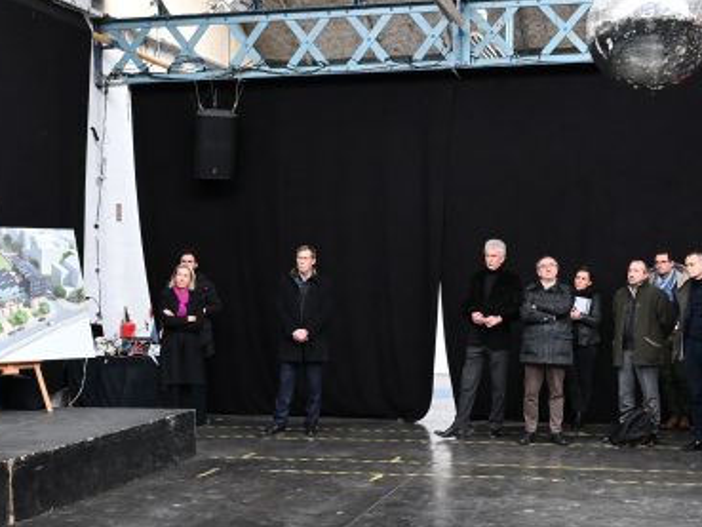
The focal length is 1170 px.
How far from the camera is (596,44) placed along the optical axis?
3.95 metres

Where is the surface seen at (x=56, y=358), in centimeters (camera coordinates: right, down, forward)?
(-207, 68, 821)

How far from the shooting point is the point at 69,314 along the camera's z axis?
8394mm

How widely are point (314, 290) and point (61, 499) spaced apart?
3.14 metres

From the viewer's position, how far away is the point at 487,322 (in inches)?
337

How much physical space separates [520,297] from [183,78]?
3.63 m

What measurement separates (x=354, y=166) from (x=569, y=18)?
7.28ft

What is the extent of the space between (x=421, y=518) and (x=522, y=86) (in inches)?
203

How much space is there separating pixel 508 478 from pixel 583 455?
1.11 metres

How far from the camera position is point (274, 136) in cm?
1053

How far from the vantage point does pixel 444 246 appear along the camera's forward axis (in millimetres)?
10198

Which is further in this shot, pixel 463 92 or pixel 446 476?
pixel 463 92

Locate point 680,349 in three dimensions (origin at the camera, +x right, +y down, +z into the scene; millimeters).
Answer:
(2381, 624, 8389)

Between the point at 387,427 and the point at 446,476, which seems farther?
the point at 387,427

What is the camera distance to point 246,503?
6198 millimetres

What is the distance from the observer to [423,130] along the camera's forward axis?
33.5 feet

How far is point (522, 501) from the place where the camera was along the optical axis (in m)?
6.22

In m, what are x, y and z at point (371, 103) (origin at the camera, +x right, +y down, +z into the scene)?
(0.19, -1.38, 10.32)

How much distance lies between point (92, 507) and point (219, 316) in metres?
4.62

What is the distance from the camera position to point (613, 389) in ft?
32.2

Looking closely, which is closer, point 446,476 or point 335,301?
point 446,476
